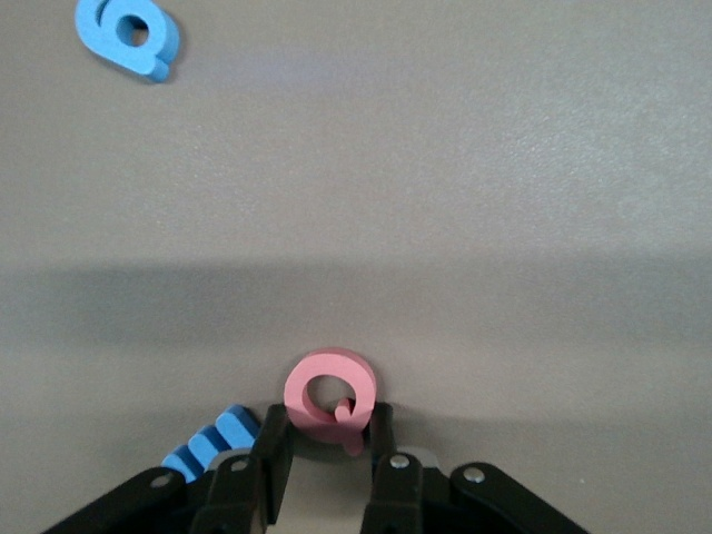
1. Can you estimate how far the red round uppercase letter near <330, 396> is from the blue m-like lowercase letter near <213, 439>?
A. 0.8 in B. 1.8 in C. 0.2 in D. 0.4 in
B
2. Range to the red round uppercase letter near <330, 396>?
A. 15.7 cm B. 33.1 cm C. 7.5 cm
A
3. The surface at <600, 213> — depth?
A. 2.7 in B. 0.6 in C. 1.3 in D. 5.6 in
D
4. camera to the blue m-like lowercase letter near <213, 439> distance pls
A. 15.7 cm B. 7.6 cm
A
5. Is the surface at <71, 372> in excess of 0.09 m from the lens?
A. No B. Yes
B
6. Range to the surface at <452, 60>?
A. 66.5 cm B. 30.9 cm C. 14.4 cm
C
